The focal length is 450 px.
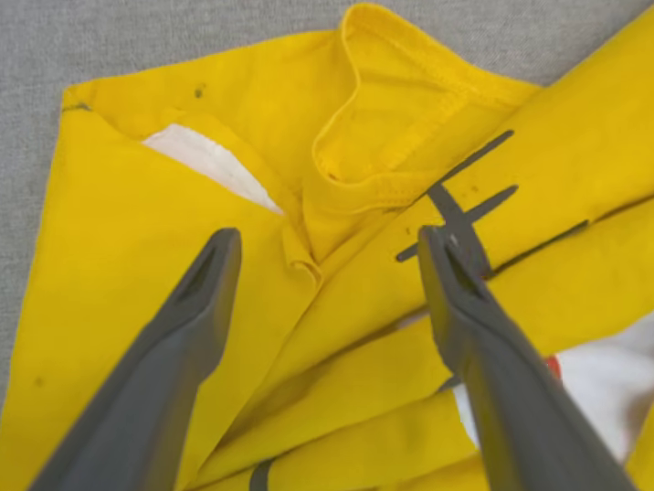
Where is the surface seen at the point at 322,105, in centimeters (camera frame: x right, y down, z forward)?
(-0.1, -4.6, 14.3)

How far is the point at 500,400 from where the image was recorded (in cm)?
6.8

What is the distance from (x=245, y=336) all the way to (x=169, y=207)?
49mm

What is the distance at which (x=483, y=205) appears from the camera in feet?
0.408

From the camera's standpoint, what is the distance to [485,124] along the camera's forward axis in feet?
0.484

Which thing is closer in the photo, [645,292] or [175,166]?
[645,292]

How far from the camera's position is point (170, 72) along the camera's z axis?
0.478 feet

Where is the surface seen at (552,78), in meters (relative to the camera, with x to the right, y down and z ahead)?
(0.080, -0.059, 0.154)

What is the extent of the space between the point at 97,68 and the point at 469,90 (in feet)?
0.426

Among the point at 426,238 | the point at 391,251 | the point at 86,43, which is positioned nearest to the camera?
the point at 426,238

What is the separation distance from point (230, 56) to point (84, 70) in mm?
54

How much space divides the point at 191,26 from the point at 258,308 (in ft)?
0.334

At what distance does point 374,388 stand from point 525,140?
82 millimetres

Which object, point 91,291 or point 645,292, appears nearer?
point 645,292

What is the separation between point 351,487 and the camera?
126 millimetres

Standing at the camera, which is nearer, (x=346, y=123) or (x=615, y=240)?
(x=615, y=240)

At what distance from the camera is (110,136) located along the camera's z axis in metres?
0.144

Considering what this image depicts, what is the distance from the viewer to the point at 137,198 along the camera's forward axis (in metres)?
0.143

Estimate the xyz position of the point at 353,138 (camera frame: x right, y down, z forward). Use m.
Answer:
(0.009, -0.036, 0.144)

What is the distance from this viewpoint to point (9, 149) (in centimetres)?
14.9

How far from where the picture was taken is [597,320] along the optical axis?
0.370 ft

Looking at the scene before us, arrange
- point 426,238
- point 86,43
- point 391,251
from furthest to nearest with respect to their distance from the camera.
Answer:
point 86,43
point 391,251
point 426,238

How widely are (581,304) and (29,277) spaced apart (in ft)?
0.549
